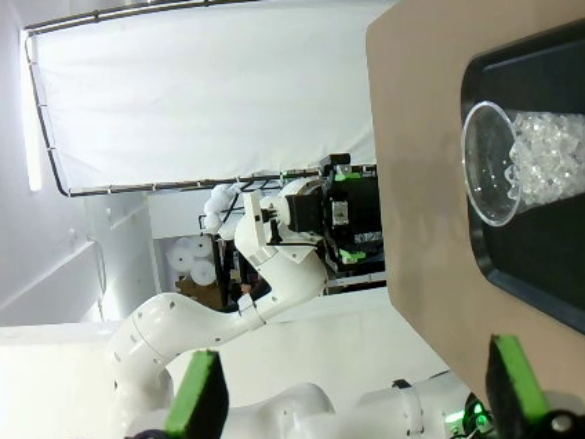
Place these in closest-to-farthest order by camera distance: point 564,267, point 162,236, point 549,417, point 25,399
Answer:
1. point 549,417
2. point 564,267
3. point 25,399
4. point 162,236

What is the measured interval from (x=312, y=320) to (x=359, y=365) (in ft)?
0.691

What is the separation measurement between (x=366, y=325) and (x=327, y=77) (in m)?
1.212

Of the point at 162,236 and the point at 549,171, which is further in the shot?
the point at 162,236

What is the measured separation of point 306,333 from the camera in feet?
4.576

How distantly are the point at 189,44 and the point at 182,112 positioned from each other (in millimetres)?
312

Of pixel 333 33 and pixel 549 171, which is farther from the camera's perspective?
pixel 333 33

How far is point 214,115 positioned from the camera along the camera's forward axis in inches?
87.85

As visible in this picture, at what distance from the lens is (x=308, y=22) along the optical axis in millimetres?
2067

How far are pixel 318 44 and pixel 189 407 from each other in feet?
7.077

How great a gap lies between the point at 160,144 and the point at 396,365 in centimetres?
146.9

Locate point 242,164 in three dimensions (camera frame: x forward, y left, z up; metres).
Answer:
(2.340, 0.237, 0.254)

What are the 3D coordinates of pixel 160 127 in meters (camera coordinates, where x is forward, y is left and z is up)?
(2.244, 0.610, 0.420)

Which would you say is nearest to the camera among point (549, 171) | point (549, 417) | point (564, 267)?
point (549, 417)

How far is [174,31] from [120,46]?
0.259 m

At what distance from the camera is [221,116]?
223.6 centimetres

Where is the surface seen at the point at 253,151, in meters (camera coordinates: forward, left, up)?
(2.312, 0.183, 0.316)

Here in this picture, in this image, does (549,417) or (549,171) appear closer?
(549,417)

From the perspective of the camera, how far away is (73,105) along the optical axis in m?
2.184

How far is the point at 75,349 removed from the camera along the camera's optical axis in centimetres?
122.2

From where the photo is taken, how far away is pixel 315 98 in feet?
7.273

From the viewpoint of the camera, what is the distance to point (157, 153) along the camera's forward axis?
2.300m

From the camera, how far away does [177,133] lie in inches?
88.97
